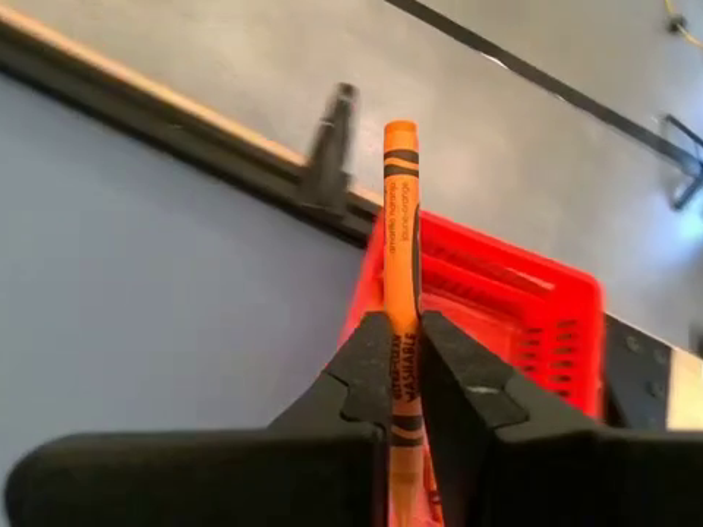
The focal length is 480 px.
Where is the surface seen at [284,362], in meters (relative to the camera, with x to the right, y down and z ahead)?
(-0.032, 0.048, 0.232)

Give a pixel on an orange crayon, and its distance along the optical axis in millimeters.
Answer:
[402,220], 112 millimeters

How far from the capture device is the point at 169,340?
22.1 centimetres

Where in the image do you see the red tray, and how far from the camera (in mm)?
(507, 316), 262 mm

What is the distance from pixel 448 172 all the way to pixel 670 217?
803 millimetres

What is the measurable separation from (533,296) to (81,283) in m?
0.218

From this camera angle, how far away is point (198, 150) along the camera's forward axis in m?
0.242

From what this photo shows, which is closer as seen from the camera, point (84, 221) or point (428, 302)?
point (84, 221)

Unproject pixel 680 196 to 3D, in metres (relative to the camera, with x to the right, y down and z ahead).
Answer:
(1.104, -0.224, 1.571)

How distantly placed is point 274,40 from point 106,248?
118.0 centimetres

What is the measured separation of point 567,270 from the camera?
225 mm

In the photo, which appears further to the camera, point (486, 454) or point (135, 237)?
point (135, 237)

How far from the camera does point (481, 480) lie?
0.066 metres

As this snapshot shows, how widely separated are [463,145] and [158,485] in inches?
54.93

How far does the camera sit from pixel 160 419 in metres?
0.210

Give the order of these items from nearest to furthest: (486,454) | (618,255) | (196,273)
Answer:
(486,454) < (196,273) < (618,255)

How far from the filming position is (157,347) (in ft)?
0.718

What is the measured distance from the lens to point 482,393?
6.9 cm

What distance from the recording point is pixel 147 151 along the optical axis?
247mm
